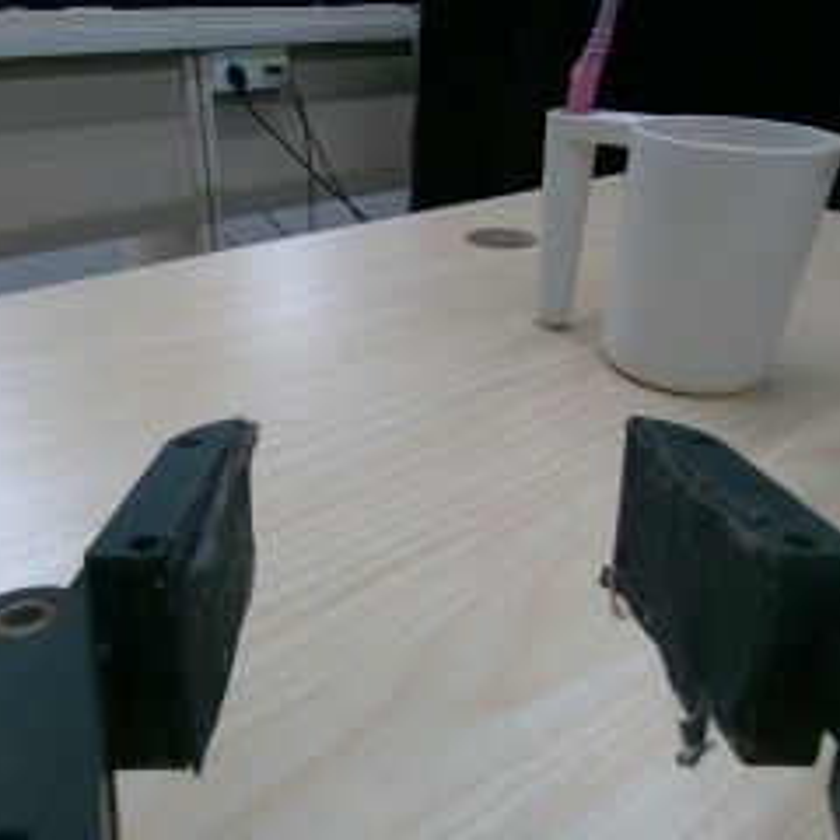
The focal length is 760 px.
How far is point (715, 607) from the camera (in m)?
0.081
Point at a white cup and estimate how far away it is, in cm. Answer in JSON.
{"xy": [729, 176], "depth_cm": 26.1}
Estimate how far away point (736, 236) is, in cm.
27.1
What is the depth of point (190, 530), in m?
0.077
